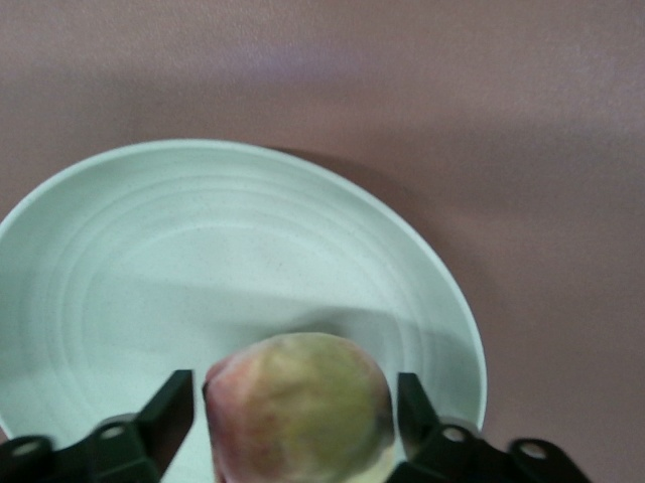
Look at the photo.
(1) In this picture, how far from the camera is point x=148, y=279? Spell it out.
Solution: Eighteen centimetres.
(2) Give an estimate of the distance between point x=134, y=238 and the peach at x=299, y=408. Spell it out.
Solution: Ten centimetres.
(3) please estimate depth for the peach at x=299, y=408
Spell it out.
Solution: Thirteen centimetres.
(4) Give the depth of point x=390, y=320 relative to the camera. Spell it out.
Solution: Eighteen centimetres.
